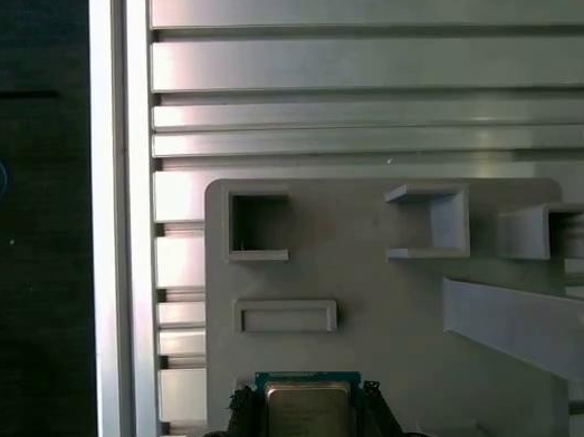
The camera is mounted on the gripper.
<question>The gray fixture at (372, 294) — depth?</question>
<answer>26.2 cm from the camera.</answer>
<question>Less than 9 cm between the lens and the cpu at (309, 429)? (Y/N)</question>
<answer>N</answer>
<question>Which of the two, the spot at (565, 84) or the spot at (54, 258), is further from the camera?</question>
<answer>I'd go with the spot at (54, 258).</answer>
